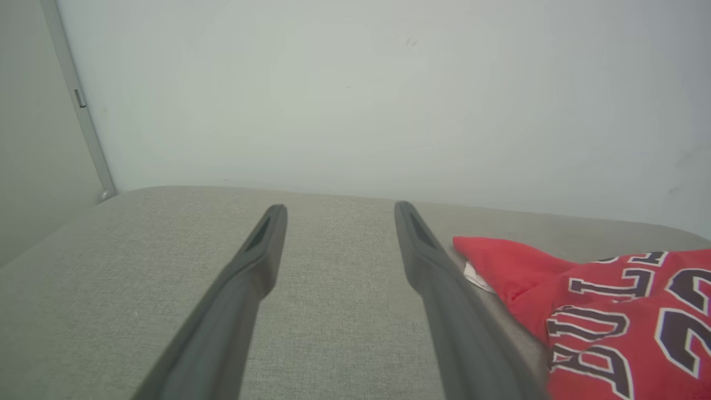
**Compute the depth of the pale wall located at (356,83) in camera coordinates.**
0.529 metres

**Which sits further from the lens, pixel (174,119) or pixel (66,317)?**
pixel (174,119)

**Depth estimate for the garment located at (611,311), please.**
0.194 metres

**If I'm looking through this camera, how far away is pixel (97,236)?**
0.315 metres

